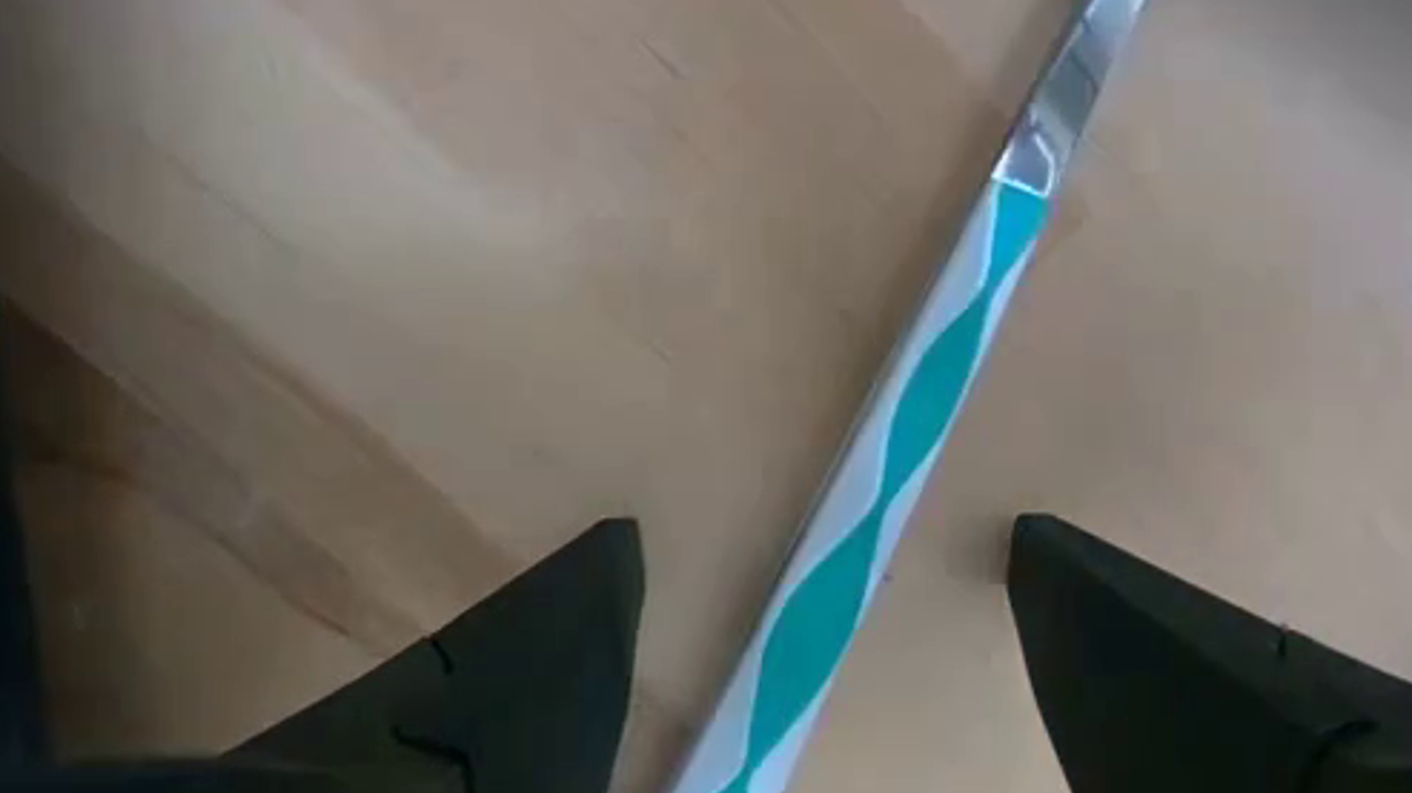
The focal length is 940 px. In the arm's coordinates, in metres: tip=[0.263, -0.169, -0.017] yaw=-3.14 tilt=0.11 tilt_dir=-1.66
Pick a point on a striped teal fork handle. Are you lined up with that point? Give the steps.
Striped teal fork handle: pixel (906, 442)
Going straight down, the gripper lands at: (847, 565)
Offset right in the picture: about 0.006 m
Offset up in the picture: about 0.015 m
Picture right, in the arm's axes = (cos(yaw), sin(yaw)) = (cos(-3.14), sin(-3.14)) = (-1.000, -0.002)
Picture up, in the arm's axes = (-sin(yaw), cos(yaw)) = (0.002, -1.000)
Move = offset right * picture right + offset up * picture up = 0.006 * (-1.000, -0.002) + 0.015 * (0.002, -1.000) = (-0.006, -0.015) m
Goal = tip + move = (0.263, -0.169) + (-0.006, -0.015) = (0.257, -0.184) m
Length of the move = sqrt((-0.006)^2 + (-0.015)^2) = 0.016 m
Lined up (within 0.02 m)? 0.016 < 0.02, so yes
